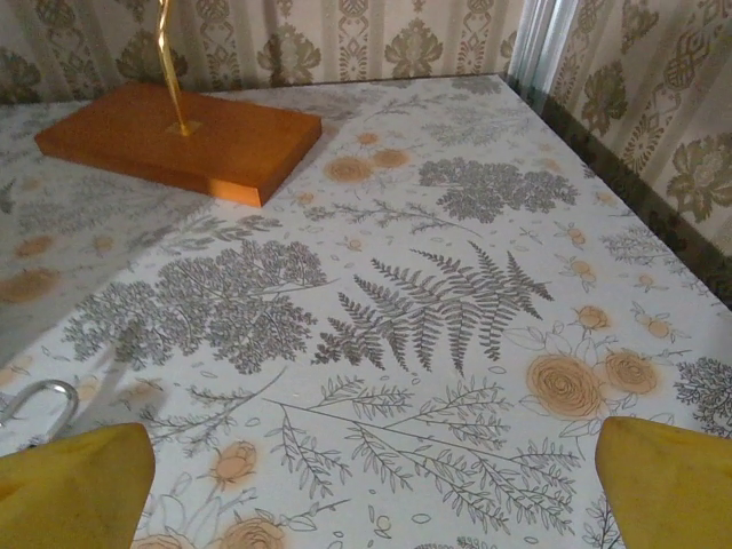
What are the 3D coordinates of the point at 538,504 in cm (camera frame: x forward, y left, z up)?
(19.9, -7.6, -10.4)

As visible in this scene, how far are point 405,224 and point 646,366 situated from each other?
7.01 inches

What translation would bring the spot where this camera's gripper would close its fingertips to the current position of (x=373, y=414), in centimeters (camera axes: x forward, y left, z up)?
(13.4, -0.1, -3.6)

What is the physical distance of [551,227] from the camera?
337 millimetres

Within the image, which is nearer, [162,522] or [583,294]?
[162,522]

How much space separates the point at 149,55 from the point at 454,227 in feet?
1.198

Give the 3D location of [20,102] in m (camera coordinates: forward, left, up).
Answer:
(0.456, 0.360, 0.177)

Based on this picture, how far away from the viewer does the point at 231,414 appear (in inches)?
8.86

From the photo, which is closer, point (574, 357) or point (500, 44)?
point (574, 357)

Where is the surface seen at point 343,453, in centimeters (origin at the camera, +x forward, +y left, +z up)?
(21.3, 1.2, -8.6)

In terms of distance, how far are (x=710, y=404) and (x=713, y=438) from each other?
0.673 ft

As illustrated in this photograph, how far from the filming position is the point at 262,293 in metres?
0.282

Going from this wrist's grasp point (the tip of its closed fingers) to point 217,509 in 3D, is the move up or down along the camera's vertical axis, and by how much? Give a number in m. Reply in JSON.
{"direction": "down", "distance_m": 0.067}

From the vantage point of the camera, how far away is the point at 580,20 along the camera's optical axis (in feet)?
1.529

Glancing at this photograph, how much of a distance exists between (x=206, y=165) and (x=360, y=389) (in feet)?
0.728

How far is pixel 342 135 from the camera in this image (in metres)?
0.420

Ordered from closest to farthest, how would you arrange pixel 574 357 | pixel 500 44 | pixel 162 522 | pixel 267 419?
1. pixel 162 522
2. pixel 267 419
3. pixel 574 357
4. pixel 500 44

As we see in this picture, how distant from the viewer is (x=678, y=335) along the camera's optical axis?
26.8 centimetres

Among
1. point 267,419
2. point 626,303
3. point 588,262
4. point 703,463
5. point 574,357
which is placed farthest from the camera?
point 588,262

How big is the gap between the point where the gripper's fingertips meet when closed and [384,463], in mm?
129

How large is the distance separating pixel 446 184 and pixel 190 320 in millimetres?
225

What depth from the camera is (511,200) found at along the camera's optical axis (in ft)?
1.176

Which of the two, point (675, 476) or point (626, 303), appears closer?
point (675, 476)

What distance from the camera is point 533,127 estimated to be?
44.4 centimetres

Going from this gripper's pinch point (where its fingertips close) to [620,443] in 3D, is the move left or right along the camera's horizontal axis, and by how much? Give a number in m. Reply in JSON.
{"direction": "right", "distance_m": 0.048}

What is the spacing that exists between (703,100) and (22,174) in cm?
54.8

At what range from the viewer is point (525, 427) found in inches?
8.85
